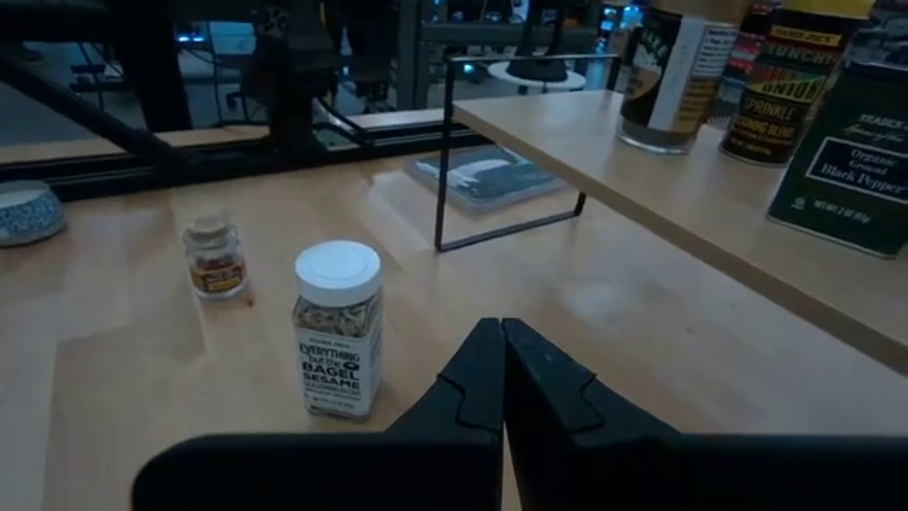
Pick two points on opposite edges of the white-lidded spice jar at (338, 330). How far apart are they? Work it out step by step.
Real size ≈ 4.6 cm
Edge pixels: (295, 330), (380, 330)
Apparent size = 380 − 295 = 85 px
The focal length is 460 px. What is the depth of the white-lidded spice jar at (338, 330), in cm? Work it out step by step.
Depth = focal length × real size / apparent size = 460 × 4.6 / 85 = 24.9 cm
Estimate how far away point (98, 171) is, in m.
0.51
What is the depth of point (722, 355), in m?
0.38
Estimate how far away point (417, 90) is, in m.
2.62
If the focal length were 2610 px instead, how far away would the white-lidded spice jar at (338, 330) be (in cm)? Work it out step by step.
Depth = focal length × real size / apparent size = 2610 × 4.6 / 85 = 141.2 cm
